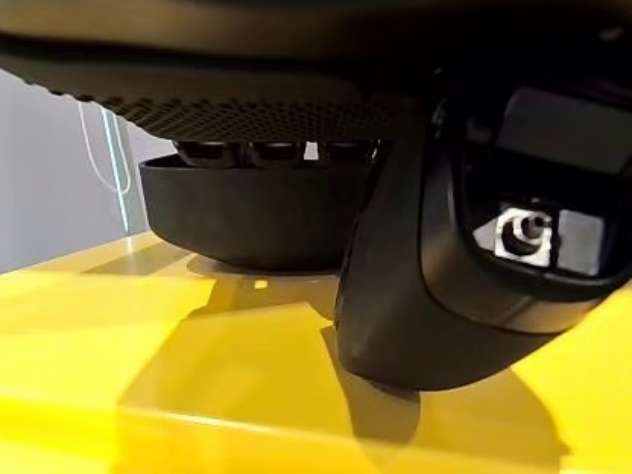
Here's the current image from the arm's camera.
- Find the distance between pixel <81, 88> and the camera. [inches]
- 2.6in.
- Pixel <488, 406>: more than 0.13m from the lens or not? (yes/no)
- No.
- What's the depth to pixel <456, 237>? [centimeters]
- 5.4cm.
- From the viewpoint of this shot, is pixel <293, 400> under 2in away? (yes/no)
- No.
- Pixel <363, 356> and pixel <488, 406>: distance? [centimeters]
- 3.1cm.
